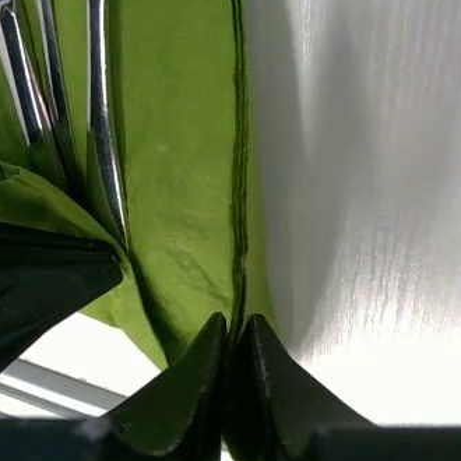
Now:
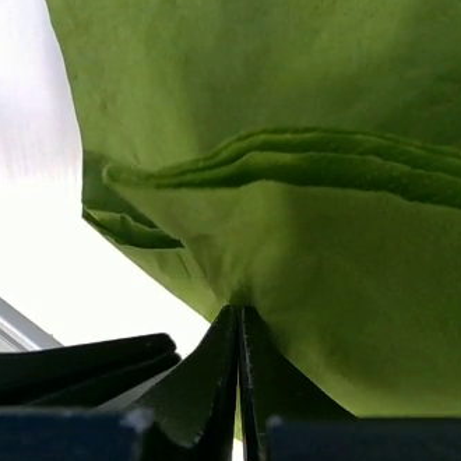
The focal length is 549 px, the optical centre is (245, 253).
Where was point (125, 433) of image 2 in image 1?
on the gripper
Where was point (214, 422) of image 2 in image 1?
on the gripper
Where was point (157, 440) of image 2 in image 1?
on the gripper
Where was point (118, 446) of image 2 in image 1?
on the gripper
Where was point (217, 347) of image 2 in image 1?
on the gripper
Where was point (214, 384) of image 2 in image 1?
on the gripper
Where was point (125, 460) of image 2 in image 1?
on the gripper
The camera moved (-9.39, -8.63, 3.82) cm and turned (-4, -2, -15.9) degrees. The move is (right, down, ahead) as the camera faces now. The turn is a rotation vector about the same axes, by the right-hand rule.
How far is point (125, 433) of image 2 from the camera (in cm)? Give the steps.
Match in image 1: it moves with the camera, so can't triangulate
Depth by eye ~ 3.3 cm
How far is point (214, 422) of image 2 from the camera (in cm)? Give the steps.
Match in image 1: it moves with the camera, so can't triangulate
Depth by eye ~ 7.5 cm
